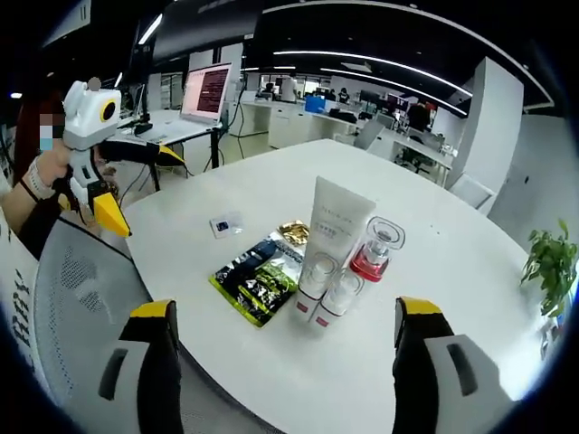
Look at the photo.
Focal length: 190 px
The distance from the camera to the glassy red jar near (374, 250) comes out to 16.2 centimetres.
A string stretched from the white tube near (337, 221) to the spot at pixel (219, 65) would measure 70.5 centimetres.
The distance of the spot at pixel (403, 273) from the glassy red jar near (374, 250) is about 23.7 centimetres.
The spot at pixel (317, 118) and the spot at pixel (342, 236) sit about 274.9 centimetres from each other.
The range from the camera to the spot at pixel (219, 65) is 49.7 centimetres.
